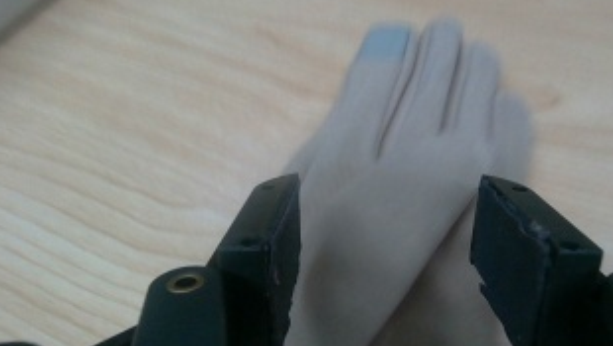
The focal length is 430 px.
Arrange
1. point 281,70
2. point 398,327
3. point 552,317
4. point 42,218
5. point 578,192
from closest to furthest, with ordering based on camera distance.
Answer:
point 552,317 → point 398,327 → point 578,192 → point 42,218 → point 281,70

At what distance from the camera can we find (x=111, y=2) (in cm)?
25.1

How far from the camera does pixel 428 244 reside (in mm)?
110

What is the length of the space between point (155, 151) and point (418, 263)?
0.118 metres

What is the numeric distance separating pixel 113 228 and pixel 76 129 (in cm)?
6.0

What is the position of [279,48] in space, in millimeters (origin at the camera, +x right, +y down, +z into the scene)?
(-12, -57, 203)

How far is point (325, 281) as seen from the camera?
0.110m

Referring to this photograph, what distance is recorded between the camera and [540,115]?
153mm

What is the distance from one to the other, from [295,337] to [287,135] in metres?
0.088

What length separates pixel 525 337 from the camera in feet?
0.235

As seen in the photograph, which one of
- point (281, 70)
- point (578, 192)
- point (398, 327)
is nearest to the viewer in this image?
point (398, 327)

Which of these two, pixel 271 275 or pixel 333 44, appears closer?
pixel 271 275

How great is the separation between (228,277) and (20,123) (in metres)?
0.179

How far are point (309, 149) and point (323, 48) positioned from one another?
6.2cm

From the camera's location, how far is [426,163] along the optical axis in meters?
0.129

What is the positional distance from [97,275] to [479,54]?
0.533 feet

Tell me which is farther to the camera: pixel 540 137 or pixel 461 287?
pixel 540 137

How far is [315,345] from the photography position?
3.89 inches

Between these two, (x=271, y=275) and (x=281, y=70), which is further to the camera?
(x=281, y=70)

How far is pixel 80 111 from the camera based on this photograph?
0.202 m

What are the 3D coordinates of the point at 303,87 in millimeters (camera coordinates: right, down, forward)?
(-1, -36, 184)

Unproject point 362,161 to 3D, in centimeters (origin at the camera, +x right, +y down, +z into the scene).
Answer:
(1.8, -0.4, 13.6)

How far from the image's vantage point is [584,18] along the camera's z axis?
0.179 m
